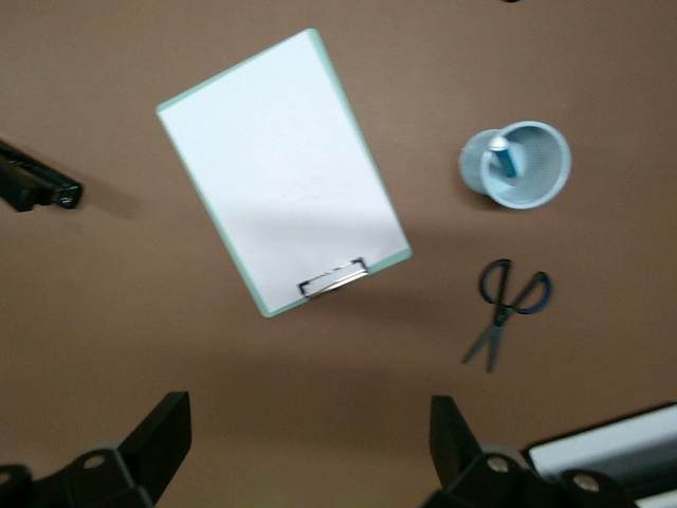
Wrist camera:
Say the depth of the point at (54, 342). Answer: 59.2 cm
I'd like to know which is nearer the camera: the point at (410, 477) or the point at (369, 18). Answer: the point at (369, 18)
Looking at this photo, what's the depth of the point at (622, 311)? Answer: 55.2 cm
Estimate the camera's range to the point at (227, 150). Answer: 52.3 cm
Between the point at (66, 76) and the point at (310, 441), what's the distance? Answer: 59.6 cm
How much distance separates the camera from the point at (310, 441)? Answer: 61.3 cm
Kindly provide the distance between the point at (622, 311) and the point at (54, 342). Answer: 80.4 cm
